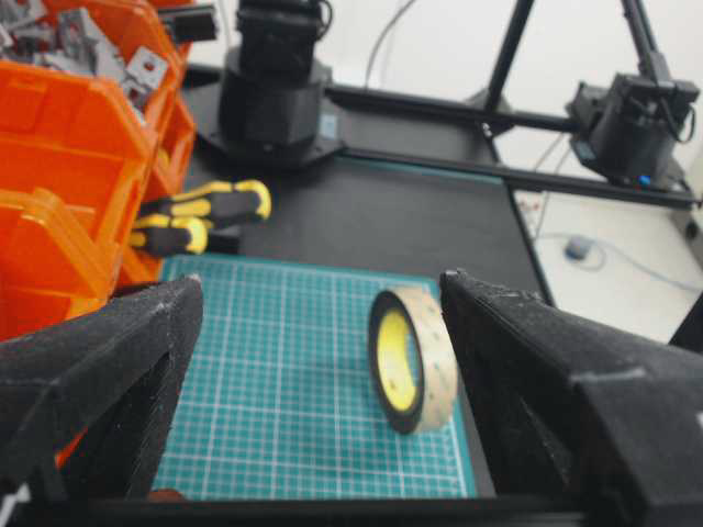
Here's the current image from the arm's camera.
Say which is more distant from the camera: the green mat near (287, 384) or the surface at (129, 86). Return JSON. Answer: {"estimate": "green mat near (287, 384)"}
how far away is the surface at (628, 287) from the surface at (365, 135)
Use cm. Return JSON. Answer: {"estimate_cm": 139.5}
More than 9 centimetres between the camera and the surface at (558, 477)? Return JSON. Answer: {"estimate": true}
